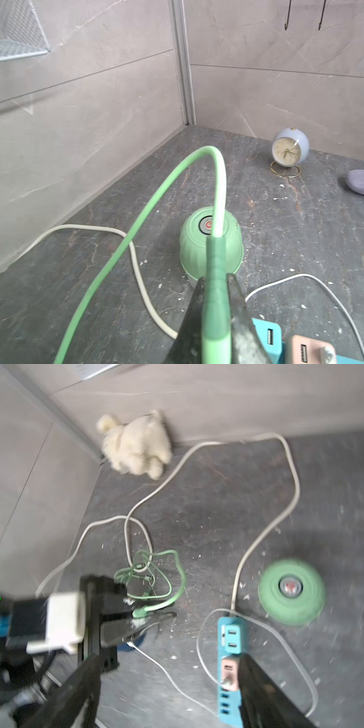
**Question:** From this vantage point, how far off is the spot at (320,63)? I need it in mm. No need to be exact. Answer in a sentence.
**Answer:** That's 458 mm.

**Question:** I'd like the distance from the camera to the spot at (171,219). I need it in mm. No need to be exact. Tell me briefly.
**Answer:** Somewhere near 430 mm.

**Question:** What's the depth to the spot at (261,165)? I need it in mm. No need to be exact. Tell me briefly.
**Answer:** Approximately 507 mm.

